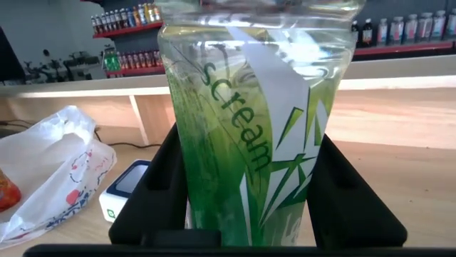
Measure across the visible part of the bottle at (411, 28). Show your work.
True size ≈ 17.8 cm
Endpoints: (409, 44), (413, 14)
Apparent size = √((413 − 409)² + (44 − 14)²) = 30 px
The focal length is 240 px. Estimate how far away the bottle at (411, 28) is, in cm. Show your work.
Distance = focal length × true size ÷ apparent size = 240 × 17.8 ÷ 30 = 142.4 cm
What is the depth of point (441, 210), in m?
0.36
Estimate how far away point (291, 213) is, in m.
0.09
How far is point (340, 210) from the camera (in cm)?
7.1
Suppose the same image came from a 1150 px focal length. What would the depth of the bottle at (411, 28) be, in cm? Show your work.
Distance = focal length × true size ÷ apparent size = 1150 × 17.8 ÷ 30 = 682.3 cm
